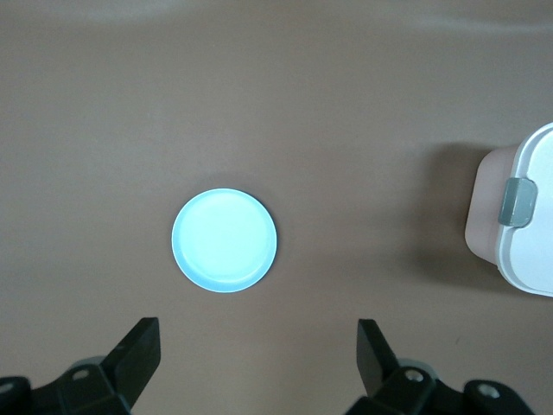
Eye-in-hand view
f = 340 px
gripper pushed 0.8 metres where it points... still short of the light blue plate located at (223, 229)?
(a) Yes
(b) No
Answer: b
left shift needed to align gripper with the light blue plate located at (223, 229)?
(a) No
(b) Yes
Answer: b
